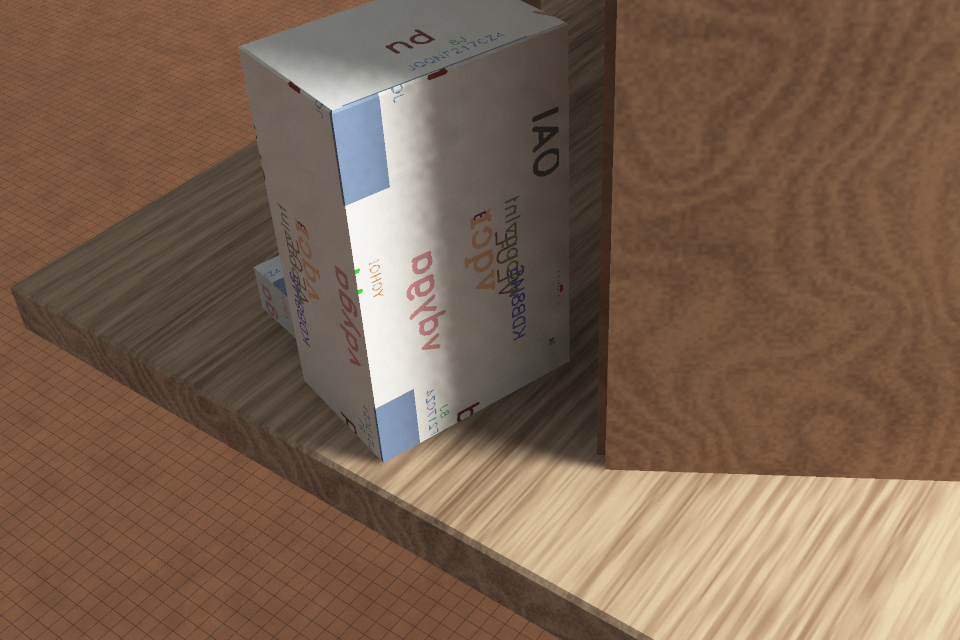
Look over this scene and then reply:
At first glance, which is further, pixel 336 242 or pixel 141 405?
pixel 141 405

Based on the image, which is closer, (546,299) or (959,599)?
(959,599)

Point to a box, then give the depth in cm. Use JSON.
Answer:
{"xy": [419, 205], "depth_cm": 40.7}

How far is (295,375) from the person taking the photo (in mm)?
511

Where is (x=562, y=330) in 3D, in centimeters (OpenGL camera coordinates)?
(3.6, -0.5, -49.3)

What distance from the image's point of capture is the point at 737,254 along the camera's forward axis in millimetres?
385

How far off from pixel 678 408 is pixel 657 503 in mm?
39

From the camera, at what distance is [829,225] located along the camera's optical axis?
1.229 ft

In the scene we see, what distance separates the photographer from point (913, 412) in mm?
422

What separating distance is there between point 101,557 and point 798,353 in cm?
141.6

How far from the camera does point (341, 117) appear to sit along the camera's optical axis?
1.206 feet

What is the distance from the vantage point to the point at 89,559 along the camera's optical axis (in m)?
1.622

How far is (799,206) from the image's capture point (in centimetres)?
37.1

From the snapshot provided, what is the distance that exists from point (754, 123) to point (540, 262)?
13.0 cm

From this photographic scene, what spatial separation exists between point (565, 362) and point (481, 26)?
0.162m

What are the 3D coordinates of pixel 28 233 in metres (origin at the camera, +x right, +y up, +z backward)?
(-0.902, 0.173, -2.284)

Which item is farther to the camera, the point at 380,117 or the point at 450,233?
the point at 450,233

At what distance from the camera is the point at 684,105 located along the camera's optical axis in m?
0.352
